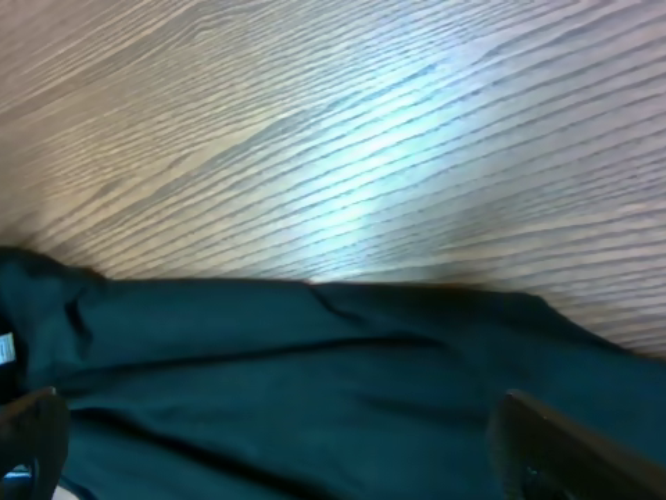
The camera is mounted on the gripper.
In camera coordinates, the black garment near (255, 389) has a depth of 0.363 m.
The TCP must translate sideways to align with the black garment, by 0.019 m left.
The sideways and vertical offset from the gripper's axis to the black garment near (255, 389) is 0.019 m left and 0.184 m down.
